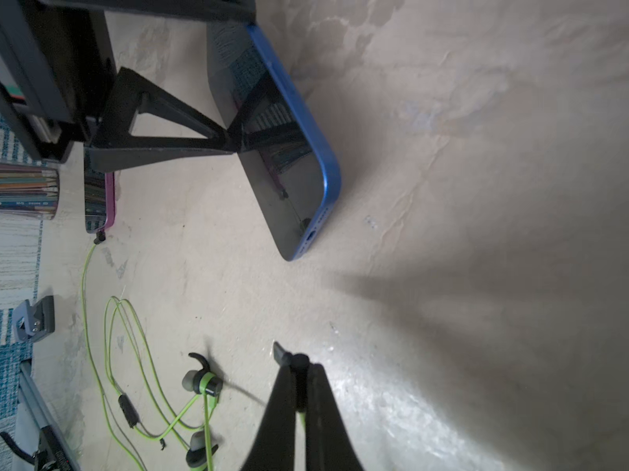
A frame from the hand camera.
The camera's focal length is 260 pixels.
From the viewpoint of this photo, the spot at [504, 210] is 103 mm away.
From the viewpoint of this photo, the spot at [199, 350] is 199 mm away.
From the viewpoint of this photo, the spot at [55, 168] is 434 mm away.
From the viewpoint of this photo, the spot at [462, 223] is 110 mm away.
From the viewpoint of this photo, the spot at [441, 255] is 114 mm away.
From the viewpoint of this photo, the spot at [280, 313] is 158 mm away.
